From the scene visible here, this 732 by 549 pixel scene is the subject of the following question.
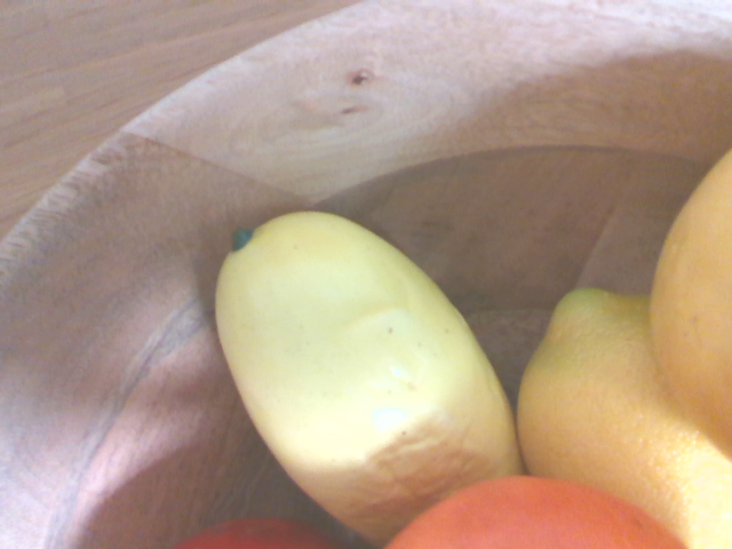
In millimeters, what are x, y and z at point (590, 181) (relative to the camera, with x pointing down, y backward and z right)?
(-22, -175, 56)

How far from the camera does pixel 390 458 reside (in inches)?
5.71

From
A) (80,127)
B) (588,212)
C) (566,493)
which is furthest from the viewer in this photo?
(80,127)

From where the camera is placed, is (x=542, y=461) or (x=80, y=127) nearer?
(x=542, y=461)

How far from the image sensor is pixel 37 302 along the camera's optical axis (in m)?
0.16

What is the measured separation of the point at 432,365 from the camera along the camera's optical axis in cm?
14.9

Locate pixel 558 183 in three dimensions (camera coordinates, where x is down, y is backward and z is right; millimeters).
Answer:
(-22, -177, 49)

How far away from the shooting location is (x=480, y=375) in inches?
6.18

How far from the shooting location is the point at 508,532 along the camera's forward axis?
12.1cm

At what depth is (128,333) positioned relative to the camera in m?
0.18

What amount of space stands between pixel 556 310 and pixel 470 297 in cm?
3.1

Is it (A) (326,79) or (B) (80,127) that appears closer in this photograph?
(A) (326,79)

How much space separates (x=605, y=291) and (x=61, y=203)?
13.0cm

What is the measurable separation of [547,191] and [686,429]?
68 millimetres

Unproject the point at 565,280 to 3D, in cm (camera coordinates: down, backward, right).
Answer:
(0.4, -19.5, 5.5)

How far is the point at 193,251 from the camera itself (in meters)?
0.17

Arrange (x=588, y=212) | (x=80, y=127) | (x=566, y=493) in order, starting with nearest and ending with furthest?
1. (x=566, y=493)
2. (x=588, y=212)
3. (x=80, y=127)

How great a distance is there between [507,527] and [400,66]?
9.5 cm

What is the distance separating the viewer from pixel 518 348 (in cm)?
20.4

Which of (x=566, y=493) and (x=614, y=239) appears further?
(x=614, y=239)

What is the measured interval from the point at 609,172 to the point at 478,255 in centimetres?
4.1

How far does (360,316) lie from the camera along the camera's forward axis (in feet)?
0.49
